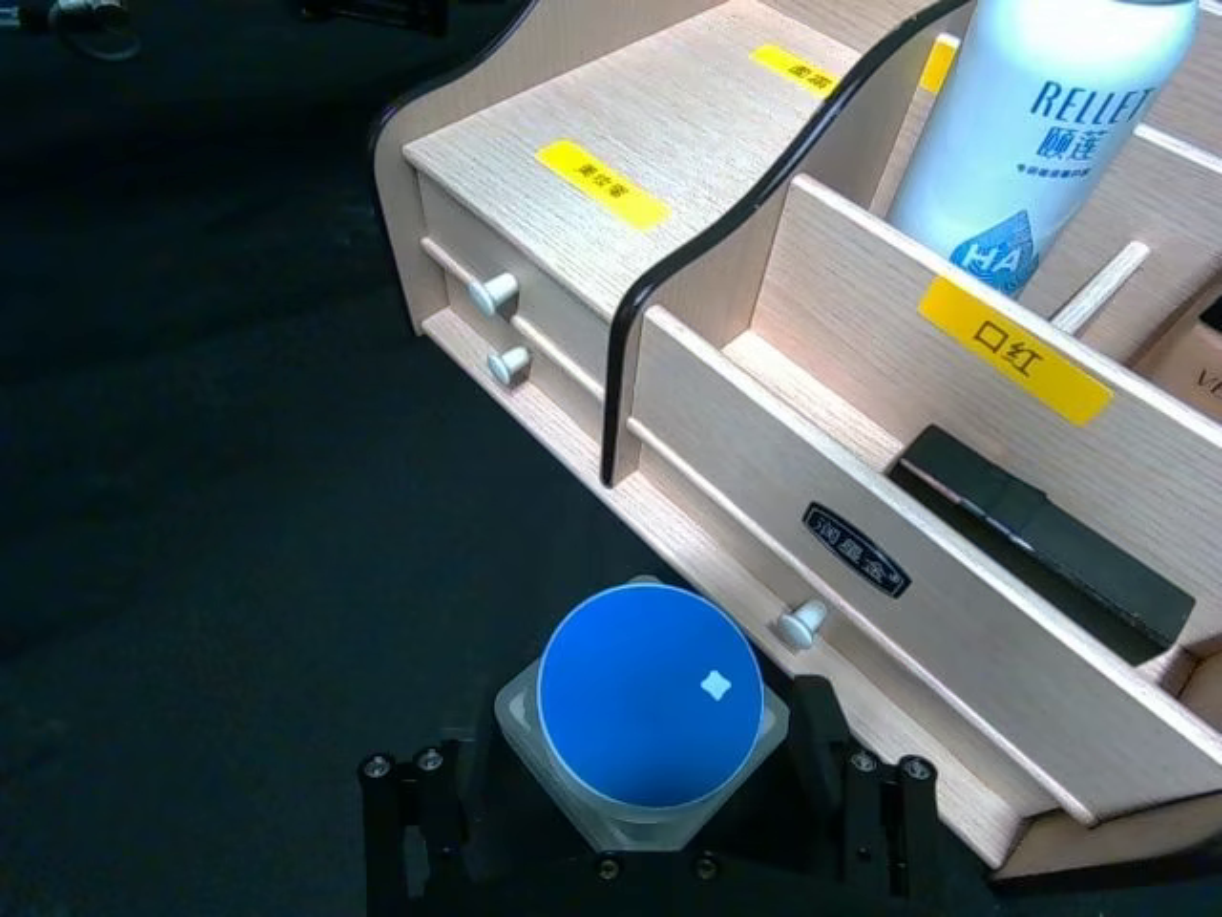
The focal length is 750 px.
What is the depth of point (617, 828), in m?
0.177
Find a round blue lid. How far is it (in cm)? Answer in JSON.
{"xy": [652, 686], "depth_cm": 17.7}
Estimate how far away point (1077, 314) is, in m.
0.189
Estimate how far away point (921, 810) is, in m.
0.126
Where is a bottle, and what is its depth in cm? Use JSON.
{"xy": [1054, 81], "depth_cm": 15.6}
